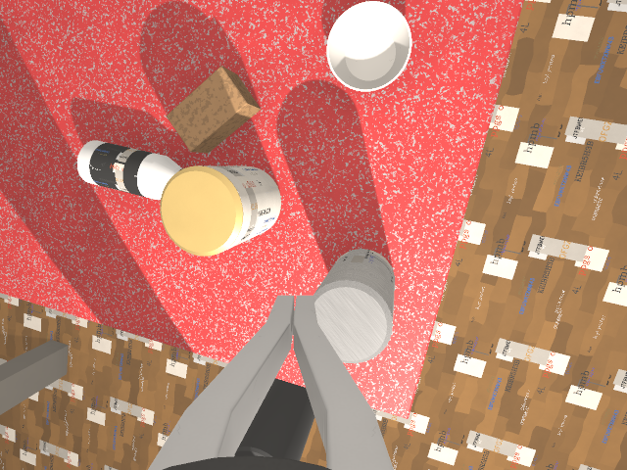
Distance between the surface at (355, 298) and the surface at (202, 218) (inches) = 5
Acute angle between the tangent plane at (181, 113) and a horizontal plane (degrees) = 0
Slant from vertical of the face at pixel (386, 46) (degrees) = 90
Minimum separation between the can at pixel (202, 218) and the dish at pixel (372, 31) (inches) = 4
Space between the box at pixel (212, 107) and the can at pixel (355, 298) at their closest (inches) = 7
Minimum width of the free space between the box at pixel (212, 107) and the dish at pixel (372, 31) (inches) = 3
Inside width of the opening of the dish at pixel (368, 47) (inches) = 3
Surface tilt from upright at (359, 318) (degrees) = 90
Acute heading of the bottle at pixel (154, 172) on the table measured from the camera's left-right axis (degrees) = 12
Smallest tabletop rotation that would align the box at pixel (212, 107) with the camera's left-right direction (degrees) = 35
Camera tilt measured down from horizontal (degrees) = 74
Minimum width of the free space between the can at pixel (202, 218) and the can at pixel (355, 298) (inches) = 3
